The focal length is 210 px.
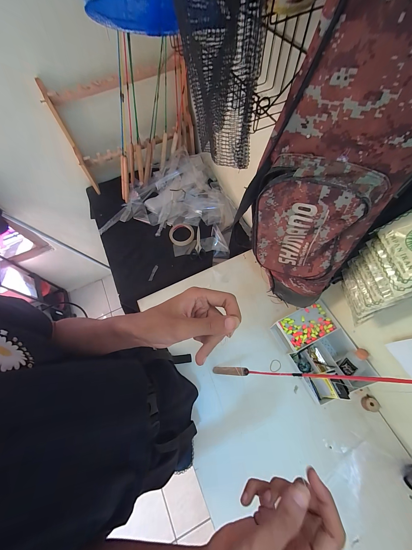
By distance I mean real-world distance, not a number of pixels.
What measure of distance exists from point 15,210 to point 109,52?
780 millimetres

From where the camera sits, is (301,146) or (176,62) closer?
(301,146)

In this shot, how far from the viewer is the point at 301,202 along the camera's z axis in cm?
29.0

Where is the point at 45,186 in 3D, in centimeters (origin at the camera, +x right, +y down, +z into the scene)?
(-69.6, -38.1, 90.0)

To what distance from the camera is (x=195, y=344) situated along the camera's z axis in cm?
64.4

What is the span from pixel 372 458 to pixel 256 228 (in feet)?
2.101

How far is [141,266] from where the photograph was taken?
0.761m

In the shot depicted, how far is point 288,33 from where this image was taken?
36.4 centimetres

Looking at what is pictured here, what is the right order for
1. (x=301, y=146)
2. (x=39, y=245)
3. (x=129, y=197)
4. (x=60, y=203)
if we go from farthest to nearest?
(x=39, y=245)
(x=60, y=203)
(x=129, y=197)
(x=301, y=146)

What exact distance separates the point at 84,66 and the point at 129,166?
31.3cm

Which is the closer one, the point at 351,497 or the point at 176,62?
the point at 351,497

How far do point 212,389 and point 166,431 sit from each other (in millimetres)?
232

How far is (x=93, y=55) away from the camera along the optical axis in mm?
563

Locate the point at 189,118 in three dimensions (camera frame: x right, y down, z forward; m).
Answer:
(-0.066, -0.613, 0.815)

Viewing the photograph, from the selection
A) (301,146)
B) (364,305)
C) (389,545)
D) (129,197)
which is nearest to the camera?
(301,146)

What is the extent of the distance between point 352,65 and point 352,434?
73.2 centimetres

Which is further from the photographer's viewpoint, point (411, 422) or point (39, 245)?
point (39, 245)

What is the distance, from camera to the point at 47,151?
0.790m

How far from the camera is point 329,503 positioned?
193 mm

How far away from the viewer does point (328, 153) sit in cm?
24.7

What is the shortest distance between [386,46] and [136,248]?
29.19 inches

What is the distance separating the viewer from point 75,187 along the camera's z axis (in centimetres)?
92.0

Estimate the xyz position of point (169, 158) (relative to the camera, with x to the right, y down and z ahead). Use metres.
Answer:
(-0.154, -0.498, 0.890)
